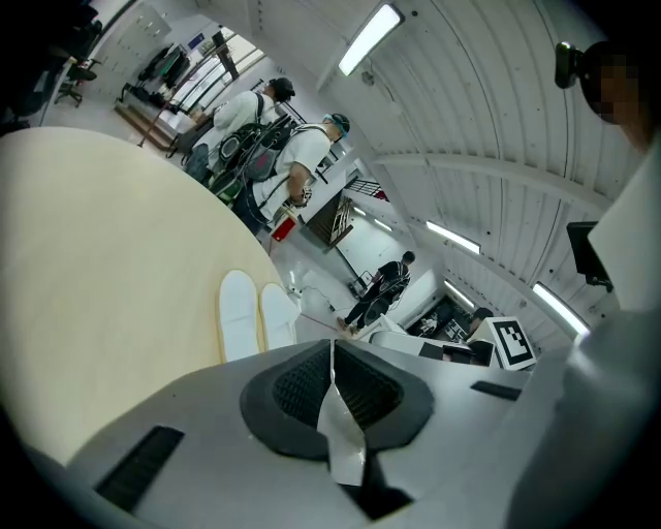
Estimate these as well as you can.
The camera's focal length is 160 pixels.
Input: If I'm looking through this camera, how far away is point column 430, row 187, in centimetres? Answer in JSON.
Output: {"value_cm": 261.8}
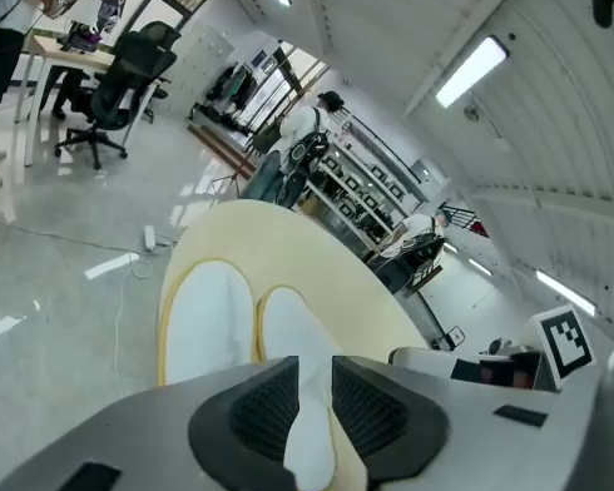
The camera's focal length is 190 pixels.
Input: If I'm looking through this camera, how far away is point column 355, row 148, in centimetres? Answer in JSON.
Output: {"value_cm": 325.6}
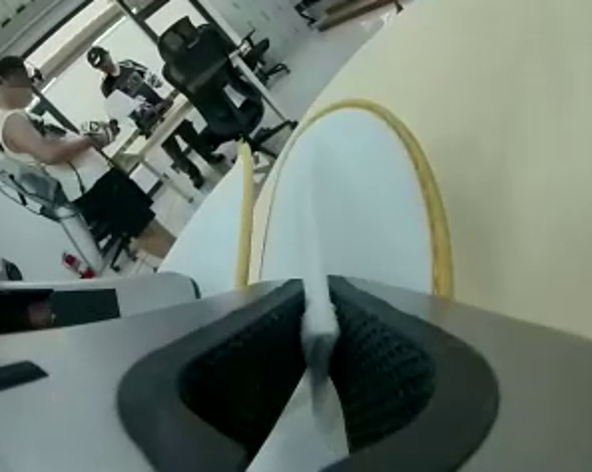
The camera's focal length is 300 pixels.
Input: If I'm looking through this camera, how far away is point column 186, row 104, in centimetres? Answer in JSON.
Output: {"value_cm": 176.6}
